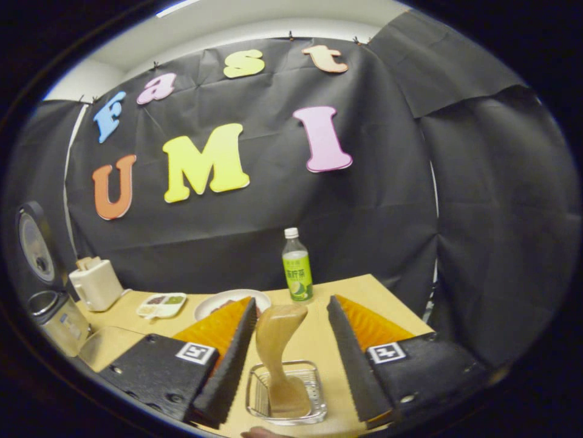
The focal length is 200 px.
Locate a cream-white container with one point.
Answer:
[95,283]

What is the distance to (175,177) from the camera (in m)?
0.666

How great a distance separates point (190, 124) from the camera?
662 mm

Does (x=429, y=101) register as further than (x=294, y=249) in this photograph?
Yes

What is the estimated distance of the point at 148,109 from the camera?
628mm

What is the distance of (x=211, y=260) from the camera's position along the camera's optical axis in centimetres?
67.2

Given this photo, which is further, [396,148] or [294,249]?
[396,148]

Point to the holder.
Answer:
(314, 389)

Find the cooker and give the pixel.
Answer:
(60, 322)

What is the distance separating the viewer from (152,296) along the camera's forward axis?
1.637 feet

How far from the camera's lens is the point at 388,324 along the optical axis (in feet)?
0.283

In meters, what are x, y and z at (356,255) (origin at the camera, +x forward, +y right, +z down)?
(0.684, 0.241, 0.150)

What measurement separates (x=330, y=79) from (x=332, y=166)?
0.497m

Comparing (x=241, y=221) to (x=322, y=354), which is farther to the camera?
(x=241, y=221)

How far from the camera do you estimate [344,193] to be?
0.672 meters

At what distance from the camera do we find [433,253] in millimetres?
679

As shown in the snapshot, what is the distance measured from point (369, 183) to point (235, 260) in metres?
0.583

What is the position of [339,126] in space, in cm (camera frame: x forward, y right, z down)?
(65.4, 18.4, -40.0)

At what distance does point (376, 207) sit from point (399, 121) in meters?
0.448

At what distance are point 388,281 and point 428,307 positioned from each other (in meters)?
0.357

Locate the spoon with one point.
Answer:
[274,340]
